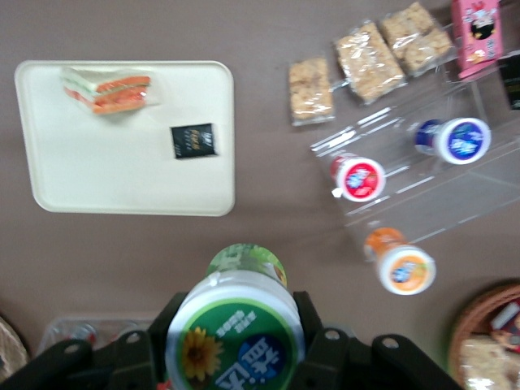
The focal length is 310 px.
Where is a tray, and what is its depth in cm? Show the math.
Pixel: (112, 164)
Opposite edges: (24, 138), (233, 138)
Apparent size = 233 - 24 = 209 px
True size ≈ 38.4 cm
Distance from the camera = focal length × true size / apparent size = 310 × 38.4 / 209 = 57.0 cm
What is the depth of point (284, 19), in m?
0.50
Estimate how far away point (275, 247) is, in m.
0.59
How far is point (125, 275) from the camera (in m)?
0.62
